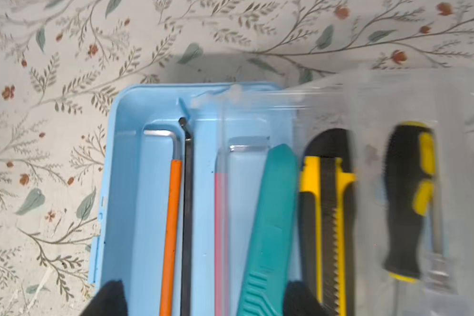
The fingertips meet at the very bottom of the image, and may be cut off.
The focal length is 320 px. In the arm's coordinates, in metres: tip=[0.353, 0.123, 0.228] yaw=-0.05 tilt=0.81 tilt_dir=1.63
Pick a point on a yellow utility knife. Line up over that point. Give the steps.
Yellow utility knife: pixel (327, 233)
Going straight down, the gripper lands at: (227, 255)
Offset right in the picture ≈ 0.071 m
Offset up in the picture ≈ 0.017 m
Picture right, in the arm's axes = (cos(yaw), sin(yaw)) = (cos(-0.05), sin(-0.05)) = (0.999, -0.050)
Picture up, in the arm's axes = (-sin(yaw), cos(yaw)) = (0.050, 0.999)
Move = offset right * picture right + offset up * picture up = 0.071 * (0.999, -0.050) + 0.017 * (0.050, 0.999) = (0.072, 0.013) m
Target = tip + move = (0.353, 0.123) + (0.072, 0.013) = (0.425, 0.136) m
Distance to move = sqrt(0.072^2 + 0.013^2) = 0.073 m
Lined up before moving (within 0.02 m)? 0.073 >= 0.02, so no
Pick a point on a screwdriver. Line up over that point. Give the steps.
Screwdriver: pixel (407, 199)
Going straight down, the gripper lands at: (227, 255)
Offset right in the picture ≈ 0.106 m
Offset up in the picture ≈ 0.033 m
Picture right, in the arm's axes = (cos(yaw), sin(yaw)) = (cos(-0.05), sin(-0.05)) = (0.999, -0.050)
Picture up, in the arm's axes = (-sin(yaw), cos(yaw)) = (0.050, 0.999)
Move = offset right * picture right + offset up * picture up = 0.106 * (0.999, -0.050) + 0.033 * (0.050, 0.999) = (0.108, 0.028) m
Target = tip + move = (0.353, 0.123) + (0.108, 0.028) = (0.461, 0.151) m
Distance to move = sqrt(0.108^2 + 0.028^2) = 0.112 m
Lined up before moving (within 0.02 m)? 0.112 >= 0.02, so no
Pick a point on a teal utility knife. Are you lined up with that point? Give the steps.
Teal utility knife: pixel (266, 268)
Going straight down, the gripper lands at: (227, 255)
Offset right in the picture ≈ 0.030 m
Offset up in the picture ≈ -0.003 m
Picture right, in the arm's axes = (cos(yaw), sin(yaw)) = (cos(-0.05), sin(-0.05)) = (0.999, -0.050)
Picture up, in the arm's axes = (-sin(yaw), cos(yaw)) = (0.050, 0.999)
Move = offset right * picture right + offset up * picture up = 0.030 * (0.999, -0.050) + (-0.003) * (0.050, 0.999) = (0.030, -0.004) m
Target = tip + move = (0.353, 0.123) + (0.030, -0.004) = (0.383, 0.119) m
Distance to move = sqrt(0.030^2 + (-0.004)^2) = 0.030 m
Lined up (within 0.02 m)? 0.030 >= 0.02, so no
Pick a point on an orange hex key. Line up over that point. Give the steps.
Orange hex key: pixel (169, 258)
Going straight down, the gripper lands at: (227, 255)
Offset right in the picture ≈ -0.053 m
Offset up in the picture ≈ -0.003 m
Picture right, in the arm's axes = (cos(yaw), sin(yaw)) = (cos(-0.05), sin(-0.05)) = (0.999, -0.050)
Picture up, in the arm's axes = (-sin(yaw), cos(yaw)) = (0.050, 0.999)
Move = offset right * picture right + offset up * picture up = -0.053 * (0.999, -0.050) + (-0.003) * (0.050, 0.999) = (-0.053, 0.000) m
Target = tip + move = (0.353, 0.123) + (-0.053, 0.000) = (0.300, 0.123) m
Distance to move = sqrt((-0.053)^2 + 0.000^2) = 0.053 m
Lined up before moving (within 0.02 m)? 0.053 >= 0.02, so no
